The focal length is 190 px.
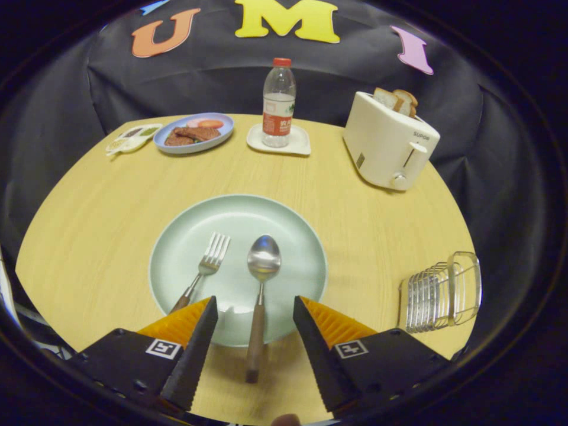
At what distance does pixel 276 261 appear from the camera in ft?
0.685

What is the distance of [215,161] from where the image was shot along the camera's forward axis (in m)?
0.352

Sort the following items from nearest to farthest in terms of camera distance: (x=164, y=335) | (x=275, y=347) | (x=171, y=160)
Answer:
1. (x=164, y=335)
2. (x=275, y=347)
3. (x=171, y=160)

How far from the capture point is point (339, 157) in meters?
0.410

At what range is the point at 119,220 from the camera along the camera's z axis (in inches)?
8.91

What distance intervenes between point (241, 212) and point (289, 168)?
0.521 ft

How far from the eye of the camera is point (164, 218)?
0.806 ft

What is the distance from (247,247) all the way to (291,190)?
0.466 ft

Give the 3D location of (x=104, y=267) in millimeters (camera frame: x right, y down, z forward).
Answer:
(-257, 92, 170)

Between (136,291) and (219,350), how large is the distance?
13.5 cm

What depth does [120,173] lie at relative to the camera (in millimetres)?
300

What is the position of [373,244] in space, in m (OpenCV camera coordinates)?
(0.137, 0.054, 0.265)

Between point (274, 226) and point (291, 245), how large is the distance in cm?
3.8

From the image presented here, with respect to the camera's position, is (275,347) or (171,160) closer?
(275,347)

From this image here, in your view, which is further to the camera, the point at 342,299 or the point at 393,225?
the point at 393,225

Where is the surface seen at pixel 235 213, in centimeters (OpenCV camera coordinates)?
(-6.6, 0.1, 25.6)

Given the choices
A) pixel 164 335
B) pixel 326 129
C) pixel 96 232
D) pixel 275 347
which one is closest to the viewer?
pixel 164 335

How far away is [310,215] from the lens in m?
0.288

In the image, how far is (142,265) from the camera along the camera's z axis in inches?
7.53

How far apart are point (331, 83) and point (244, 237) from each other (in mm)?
650

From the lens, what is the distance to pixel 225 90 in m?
0.523

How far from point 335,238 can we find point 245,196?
0.469 ft

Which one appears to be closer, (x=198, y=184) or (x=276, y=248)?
(x=276, y=248)
